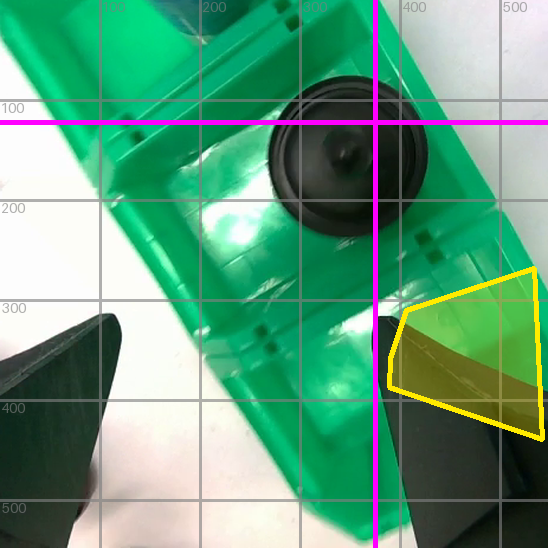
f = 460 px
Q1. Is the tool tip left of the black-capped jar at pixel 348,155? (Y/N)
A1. Y

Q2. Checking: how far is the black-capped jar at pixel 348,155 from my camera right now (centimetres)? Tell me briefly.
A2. About 17.0 centimetres from the camera.

